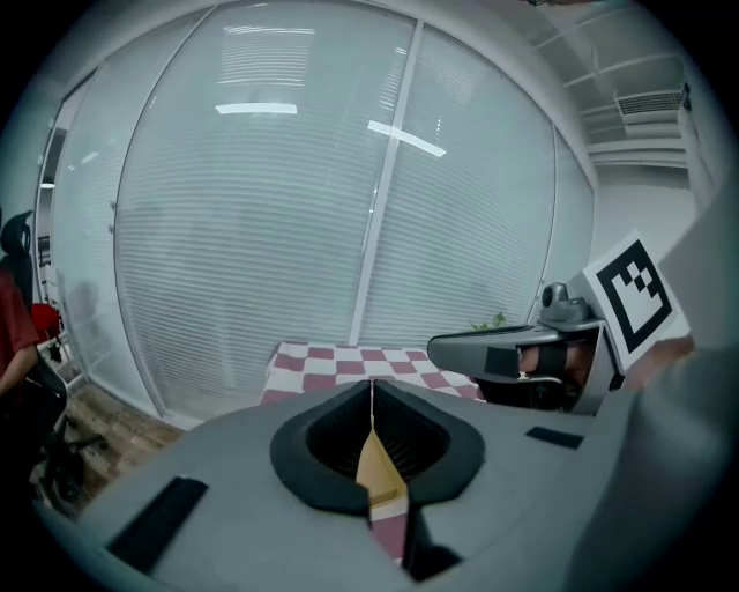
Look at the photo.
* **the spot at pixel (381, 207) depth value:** 51 cm
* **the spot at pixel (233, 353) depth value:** 54 cm
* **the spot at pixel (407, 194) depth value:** 54 cm
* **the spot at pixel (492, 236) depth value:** 66 cm
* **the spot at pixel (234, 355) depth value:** 54 cm
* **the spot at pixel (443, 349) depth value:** 13 cm
